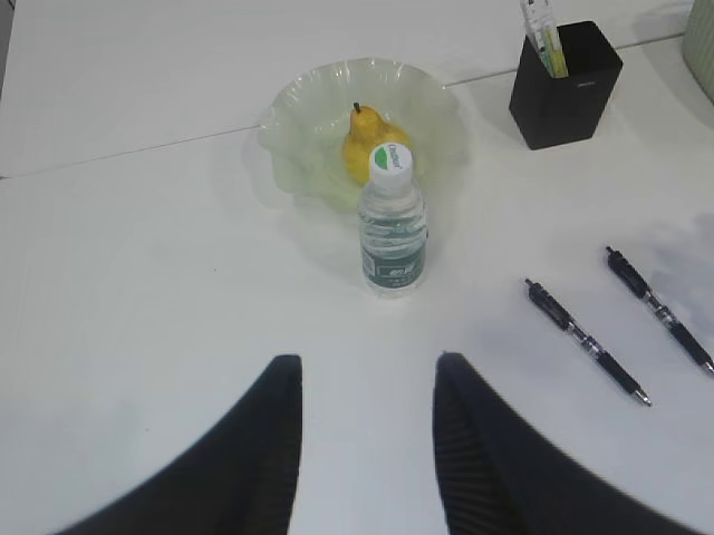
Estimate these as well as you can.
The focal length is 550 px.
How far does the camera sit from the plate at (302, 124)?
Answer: Its depth is about 629 millimetres.
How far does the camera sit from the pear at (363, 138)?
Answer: Its depth is about 552 millimetres.
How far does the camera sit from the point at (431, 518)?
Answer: Its depth is about 427 millimetres.
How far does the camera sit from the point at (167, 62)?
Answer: Its depth is about 739 millimetres.
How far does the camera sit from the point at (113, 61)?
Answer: Its depth is about 745 millimetres.
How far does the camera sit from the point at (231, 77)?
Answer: Its depth is about 715 millimetres.
